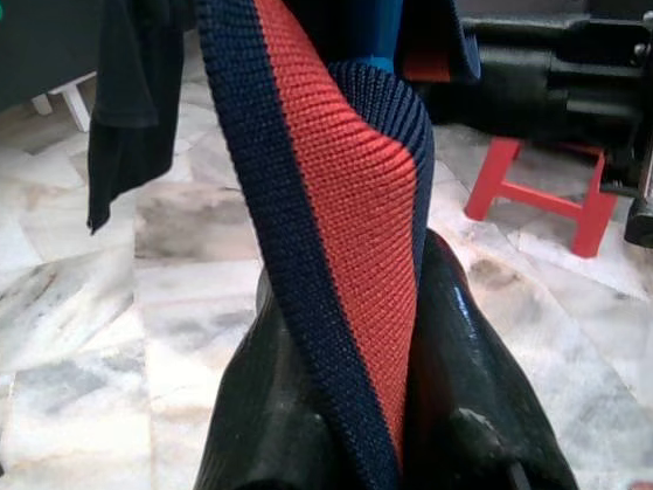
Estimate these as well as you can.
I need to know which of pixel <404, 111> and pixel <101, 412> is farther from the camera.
pixel <101, 412>
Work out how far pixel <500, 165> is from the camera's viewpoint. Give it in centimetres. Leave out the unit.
117
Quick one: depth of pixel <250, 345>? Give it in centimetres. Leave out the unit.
6
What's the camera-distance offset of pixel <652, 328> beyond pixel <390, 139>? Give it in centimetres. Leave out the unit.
99
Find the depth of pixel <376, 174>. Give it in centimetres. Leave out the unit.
6
